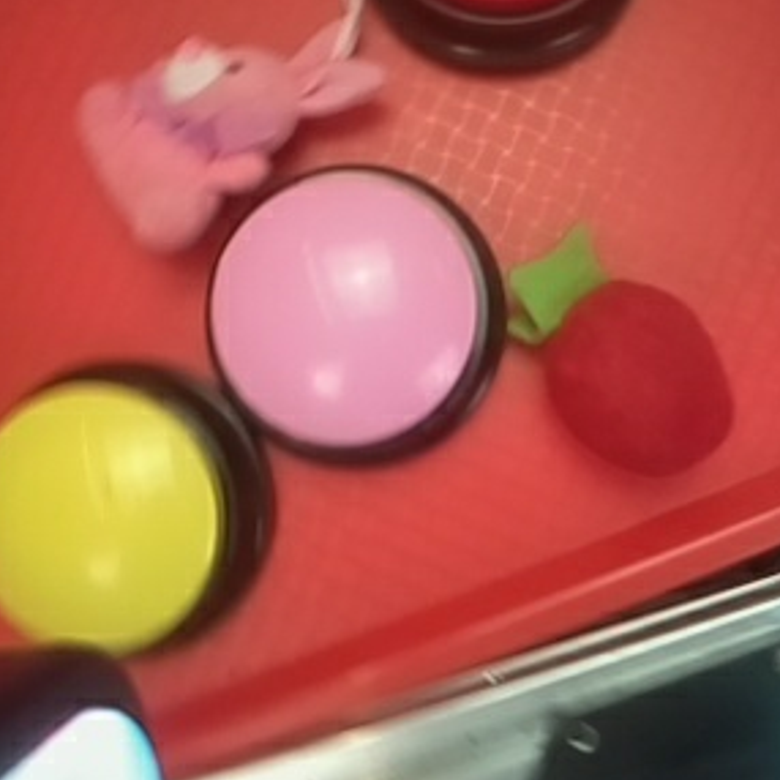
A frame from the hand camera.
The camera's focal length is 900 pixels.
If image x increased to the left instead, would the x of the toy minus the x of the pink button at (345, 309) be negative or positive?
positive
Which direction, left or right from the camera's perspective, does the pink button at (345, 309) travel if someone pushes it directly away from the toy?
right
